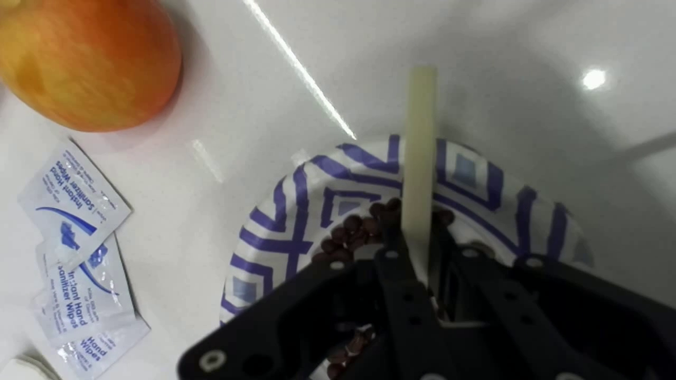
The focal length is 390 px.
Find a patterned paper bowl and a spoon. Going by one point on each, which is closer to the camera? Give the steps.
Patterned paper bowl: pixel (298, 238), depth ~ 18.4 cm
Spoon: pixel (419, 174), depth ~ 15.1 cm
Depths: 15.1 < 18.4
Answer: spoon
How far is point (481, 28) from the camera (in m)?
0.179
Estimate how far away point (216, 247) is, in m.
0.205
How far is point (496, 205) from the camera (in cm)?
15.9
